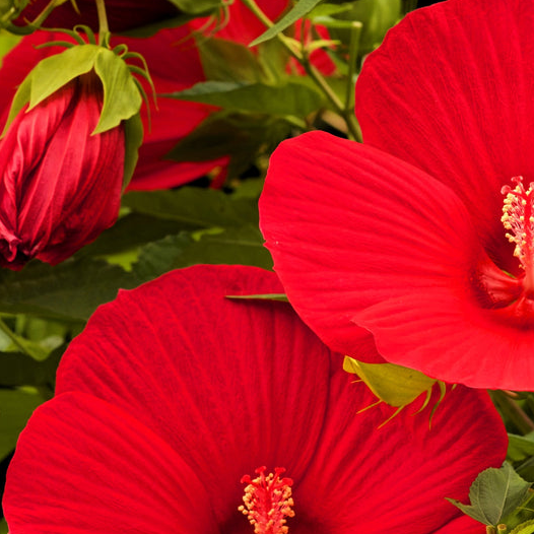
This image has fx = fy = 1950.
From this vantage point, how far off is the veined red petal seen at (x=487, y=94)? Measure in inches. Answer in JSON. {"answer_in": 25.4}
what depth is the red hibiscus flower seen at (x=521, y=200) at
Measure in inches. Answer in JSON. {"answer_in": 25.4}
